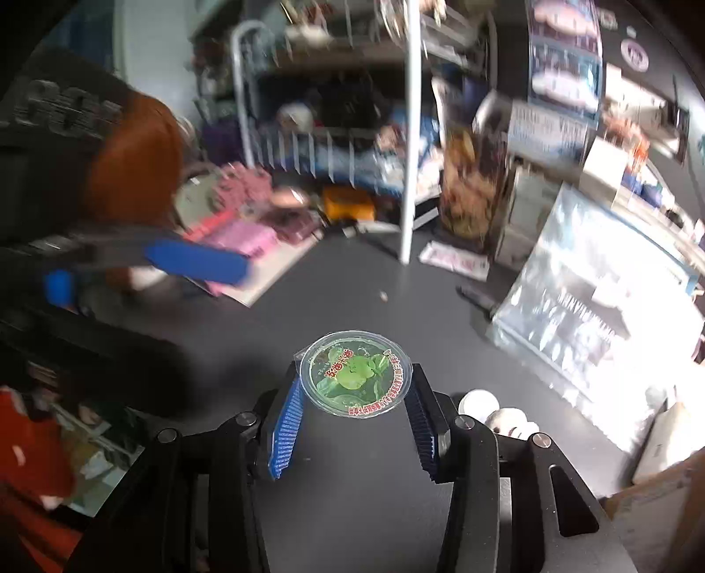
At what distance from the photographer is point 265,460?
0.206 feet

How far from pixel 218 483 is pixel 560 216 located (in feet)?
0.948

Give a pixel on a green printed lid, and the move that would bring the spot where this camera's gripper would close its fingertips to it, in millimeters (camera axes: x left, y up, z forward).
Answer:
(356, 373), offset (-1, 7, -21)

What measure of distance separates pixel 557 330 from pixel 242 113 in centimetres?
55.4

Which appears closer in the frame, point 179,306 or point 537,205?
point 537,205

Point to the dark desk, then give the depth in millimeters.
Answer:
(335, 309), 265 millimeters

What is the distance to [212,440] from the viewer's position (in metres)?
0.068

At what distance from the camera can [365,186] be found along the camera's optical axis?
30.8 centimetres

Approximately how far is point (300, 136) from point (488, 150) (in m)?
0.256

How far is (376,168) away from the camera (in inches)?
11.31

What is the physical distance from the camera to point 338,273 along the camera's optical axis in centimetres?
30.6

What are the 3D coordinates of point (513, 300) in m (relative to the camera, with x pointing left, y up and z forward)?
(-0.146, 0.000, 0.215)

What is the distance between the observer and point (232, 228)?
322 millimetres

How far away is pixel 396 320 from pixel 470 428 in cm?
18.4

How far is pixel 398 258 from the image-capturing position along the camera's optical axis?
1.059ft

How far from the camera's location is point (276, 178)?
0.421 m

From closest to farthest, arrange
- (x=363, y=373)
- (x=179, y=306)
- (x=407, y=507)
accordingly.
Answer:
(x=363, y=373) → (x=407, y=507) → (x=179, y=306)

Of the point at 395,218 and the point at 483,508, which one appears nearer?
the point at 483,508

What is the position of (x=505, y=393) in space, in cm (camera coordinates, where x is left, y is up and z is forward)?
(-12.6, -7.6, 18.8)
